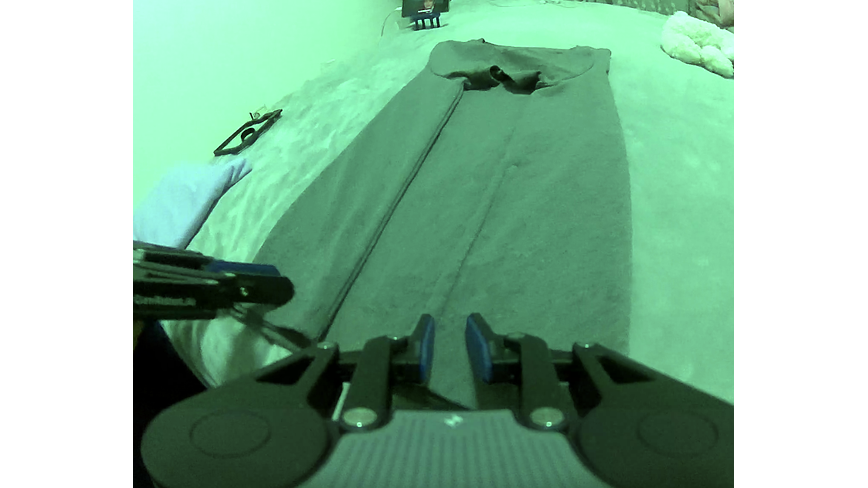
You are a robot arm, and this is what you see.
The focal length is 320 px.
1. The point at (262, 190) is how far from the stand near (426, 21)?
0.929 metres
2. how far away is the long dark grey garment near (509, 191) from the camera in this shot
0.227 metres
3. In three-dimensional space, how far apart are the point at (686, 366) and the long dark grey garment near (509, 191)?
0.168 metres
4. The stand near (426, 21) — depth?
0.893 metres
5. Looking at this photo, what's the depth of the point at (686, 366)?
0.117 metres
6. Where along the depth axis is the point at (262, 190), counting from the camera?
0.307 metres
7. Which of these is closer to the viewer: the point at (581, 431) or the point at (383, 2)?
the point at (581, 431)
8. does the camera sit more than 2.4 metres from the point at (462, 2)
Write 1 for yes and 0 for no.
0
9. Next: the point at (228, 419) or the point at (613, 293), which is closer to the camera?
the point at (228, 419)
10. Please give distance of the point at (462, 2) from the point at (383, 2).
0.893 metres
